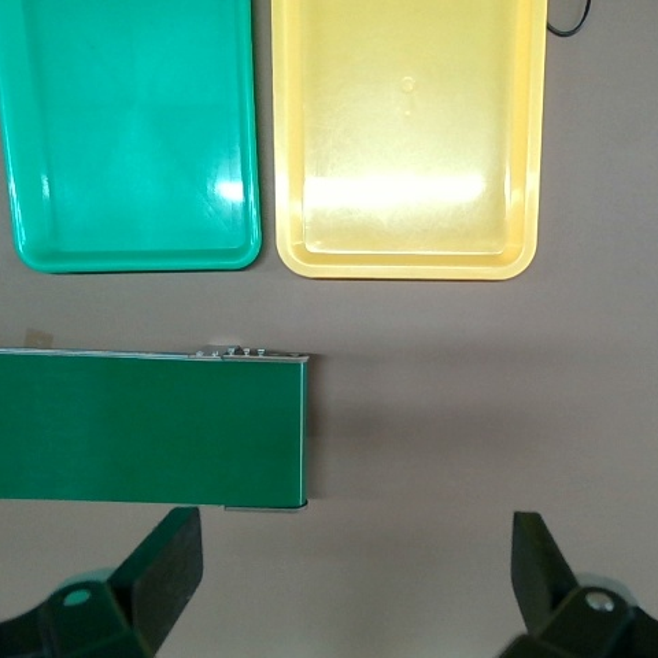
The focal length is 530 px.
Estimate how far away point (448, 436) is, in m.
0.59
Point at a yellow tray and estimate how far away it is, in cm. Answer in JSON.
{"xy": [410, 99], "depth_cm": 54.2}
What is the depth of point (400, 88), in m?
0.54
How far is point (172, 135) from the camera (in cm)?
54.7
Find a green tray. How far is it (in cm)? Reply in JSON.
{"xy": [126, 95], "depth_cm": 54.1}
